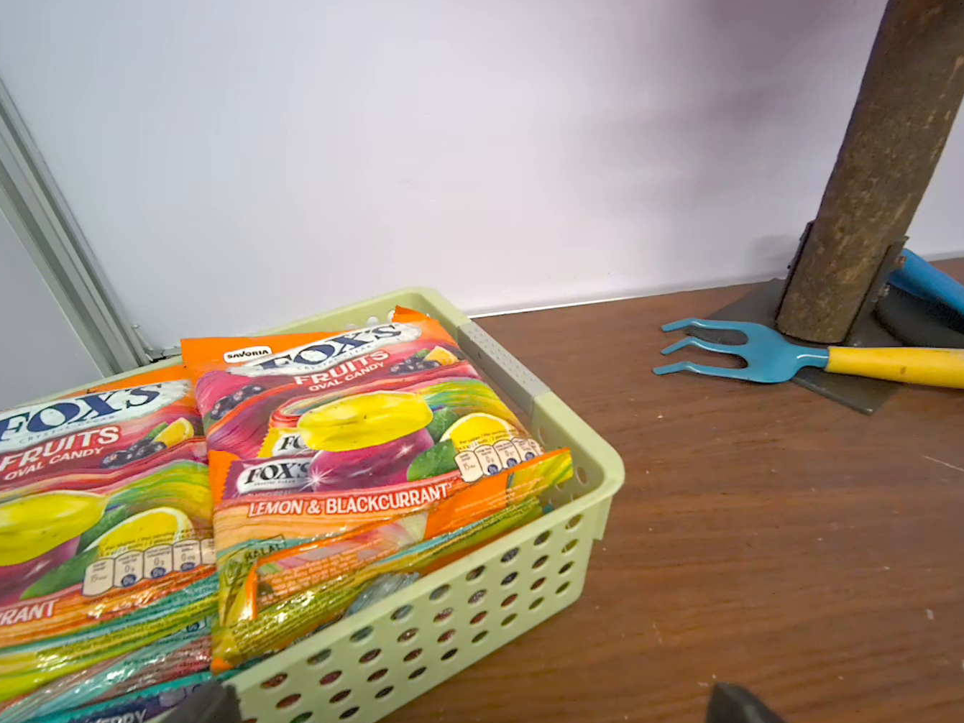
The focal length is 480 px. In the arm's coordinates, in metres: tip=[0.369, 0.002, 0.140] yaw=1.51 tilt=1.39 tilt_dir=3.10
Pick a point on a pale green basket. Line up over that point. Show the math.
Pale green basket: at (408, 624)
Spot straight below the gripper: below the image
Error right in the image ≈ -0.024 m
Error up in the image ≈ 0.048 m
Image right, in the arm's axes = (cos(yaw), sin(yaw)) = (cos(1.51), sin(1.51)) = (0.061, 0.998)
Image up, in the arm's axes = (-sin(yaw), cos(yaw)) = (-0.998, 0.061)
Move = error right · image right + error up · image up = -0.024 · (0.061, 0.998) + 0.048 · (-0.998, 0.061) = (-0.049, -0.021) m
New position = tip + move = (0.369, 0.002) + (-0.049, -0.021) = (0.320, -0.019) m
Length of the move = √((-0.049)² + (-0.021)²) = 0.053 m
Lined up already (within 0.02 m)? 0.053 ≥ 0.02, so no
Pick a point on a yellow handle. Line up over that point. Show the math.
Yellow handle: at (922, 369)
Spot straight below the gripper: below the image
Error right in the image ≈ 0.310 m
Error up in the image ≈ 0.237 m
Image right, in the arm's axes = (cos(yaw), sin(yaw)) = (cos(1.51), sin(1.51)) = (0.061, 0.998)
Image up, in the arm's axes = (-sin(yaw), cos(yaw)) = (-0.998, 0.061)
Move = error right · image right + error up · image up = 0.310 · (0.061, 0.998) + 0.237 · (-0.998, 0.061) = (-0.218, 0.324) m
New position = tip + move = (0.369, 0.002) + (-0.218, 0.324) = (0.151, 0.326) m
Length of the move = √((-0.218)² + 0.324²) = 0.391 m
Lined up already (within 0.02 m)? 0.391 ≥ 0.02, so no
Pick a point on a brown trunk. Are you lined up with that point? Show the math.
Brown trunk: at (879, 146)
Spot straight below the gripper: below the image
Error right in the image ≈ 0.266 m
Error up in the image ≈ 0.295 m
Image right, in the arm's axes = (cos(yaw), sin(yaw)) = (cos(1.51), sin(1.51)) = (0.061, 0.998)
Image up, in the arm's axes = (-sin(yaw), cos(yaw)) = (-0.998, 0.061)
Move = error right · image right + error up · image up = 0.266 · (0.061, 0.998) + 0.295 · (-0.998, 0.061) = (-0.278, 0.283) m
New position = tip + move = (0.369, 0.002) + (-0.278, 0.283) = (0.091, 0.285) m
Length of the move = √((-0.278)² + 0.283²) = 0.397 m
Lined up (within 0.02 m)? 0.397 ≥ 0.02, so no
